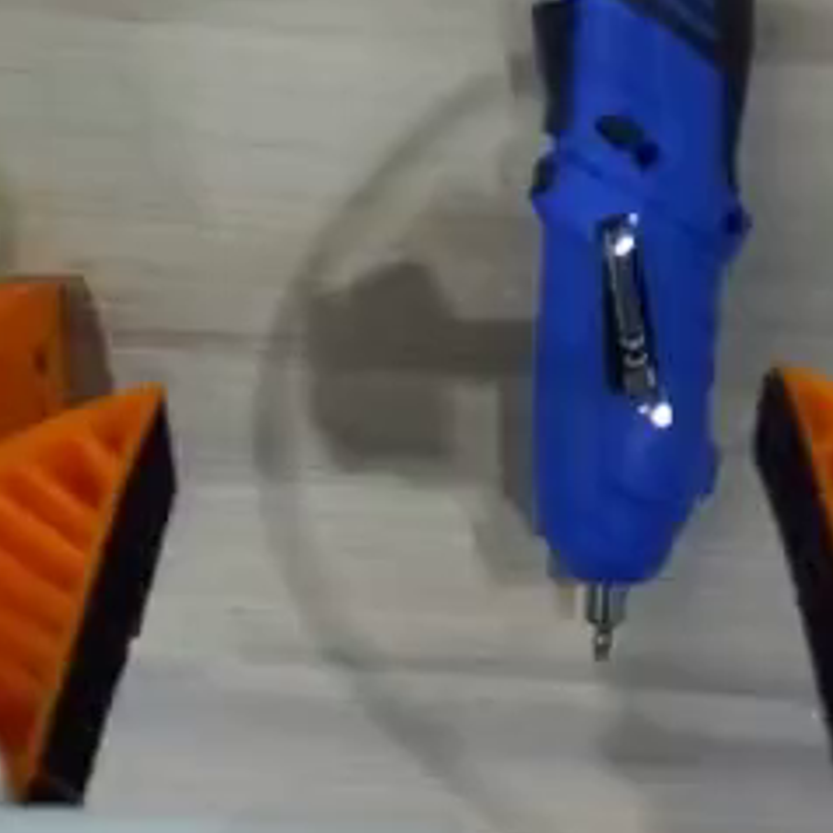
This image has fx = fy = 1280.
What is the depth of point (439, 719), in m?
0.377
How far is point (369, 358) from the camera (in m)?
0.364
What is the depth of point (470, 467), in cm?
36.6
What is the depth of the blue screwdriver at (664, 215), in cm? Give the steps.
Real span ≈ 5.1 cm
Opposite edges: (540, 215), (743, 215)
Apparent span = 743 - 540 = 203 px
Distance = focal length · real span / apparent span = 1280 · 5.1 / 203 = 32.2 cm
